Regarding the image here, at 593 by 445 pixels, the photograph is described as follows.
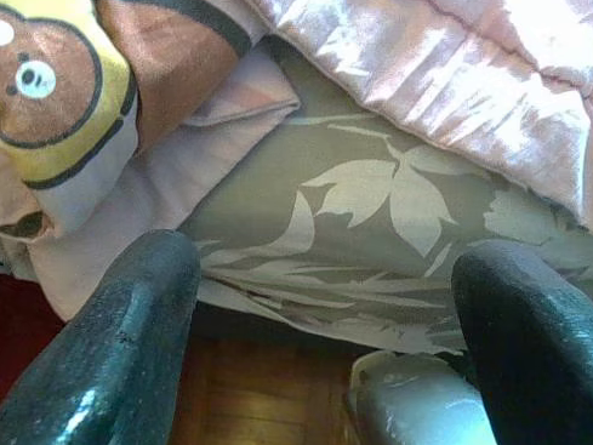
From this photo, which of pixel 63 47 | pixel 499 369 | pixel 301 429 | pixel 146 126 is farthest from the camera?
pixel 301 429

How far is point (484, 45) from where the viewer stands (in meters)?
0.224

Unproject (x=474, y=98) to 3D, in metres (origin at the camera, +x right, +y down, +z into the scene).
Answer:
(0.081, -0.057, 0.224)

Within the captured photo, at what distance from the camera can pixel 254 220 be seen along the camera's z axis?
265 millimetres

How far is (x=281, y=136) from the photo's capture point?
24.6cm

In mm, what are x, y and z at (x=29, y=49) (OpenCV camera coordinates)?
(-93, -60, 169)

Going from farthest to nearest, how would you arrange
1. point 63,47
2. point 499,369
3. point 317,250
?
point 317,250 → point 63,47 → point 499,369

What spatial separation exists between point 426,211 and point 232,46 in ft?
0.404

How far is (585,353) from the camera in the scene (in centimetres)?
6.3

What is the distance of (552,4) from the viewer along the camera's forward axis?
0.230 meters

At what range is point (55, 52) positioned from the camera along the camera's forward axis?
0.562 ft

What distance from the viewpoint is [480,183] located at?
0.238m

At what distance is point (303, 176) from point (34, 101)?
0.127m

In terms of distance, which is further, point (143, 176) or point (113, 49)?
point (143, 176)

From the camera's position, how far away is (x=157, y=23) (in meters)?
0.191

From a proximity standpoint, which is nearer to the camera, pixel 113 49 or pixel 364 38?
pixel 113 49

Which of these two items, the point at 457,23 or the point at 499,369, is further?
the point at 457,23

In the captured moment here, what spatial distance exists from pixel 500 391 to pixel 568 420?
0.76 inches

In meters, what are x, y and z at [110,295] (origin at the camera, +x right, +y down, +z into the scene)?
(-0.027, 0.010, 0.069)

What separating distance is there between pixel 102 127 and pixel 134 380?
147 millimetres

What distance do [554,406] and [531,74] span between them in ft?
0.636

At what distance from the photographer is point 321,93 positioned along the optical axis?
23.9cm

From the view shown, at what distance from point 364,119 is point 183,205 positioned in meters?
0.101
